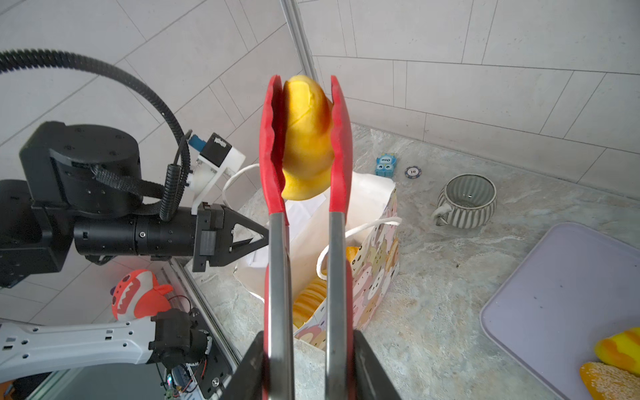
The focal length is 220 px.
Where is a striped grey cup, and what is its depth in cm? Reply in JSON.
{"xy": [465, 209], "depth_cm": 42.8}
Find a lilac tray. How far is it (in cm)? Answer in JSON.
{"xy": [567, 300], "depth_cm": 36.9}
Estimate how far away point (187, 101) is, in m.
0.590
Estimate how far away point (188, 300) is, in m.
0.621
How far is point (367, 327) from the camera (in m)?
0.447
